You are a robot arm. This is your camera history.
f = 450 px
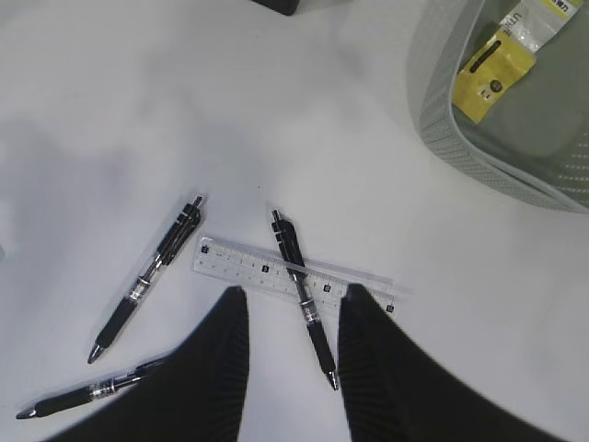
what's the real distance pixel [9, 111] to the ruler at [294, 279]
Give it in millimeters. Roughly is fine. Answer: My estimate is 252 millimeters.
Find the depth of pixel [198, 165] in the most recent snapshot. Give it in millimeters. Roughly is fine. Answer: 356 millimeters or so.
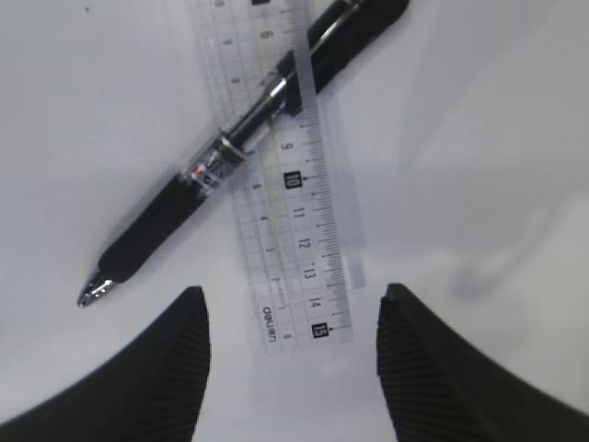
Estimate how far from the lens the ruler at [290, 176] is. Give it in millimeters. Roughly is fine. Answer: The camera is 141 millimeters from the ruler at [290, 176].
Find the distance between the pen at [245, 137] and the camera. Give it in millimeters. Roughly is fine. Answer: Somewhere near 131 millimeters.
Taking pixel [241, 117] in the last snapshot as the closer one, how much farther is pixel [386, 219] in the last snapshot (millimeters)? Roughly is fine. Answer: Around 24 millimeters, I think.
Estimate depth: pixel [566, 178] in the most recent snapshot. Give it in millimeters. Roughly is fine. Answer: Close to 158 millimeters.
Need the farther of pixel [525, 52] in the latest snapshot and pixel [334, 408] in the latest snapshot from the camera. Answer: Pixel [334, 408] in the latest snapshot is deeper.
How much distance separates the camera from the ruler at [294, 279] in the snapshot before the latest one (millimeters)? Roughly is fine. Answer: Around 350 millimeters.
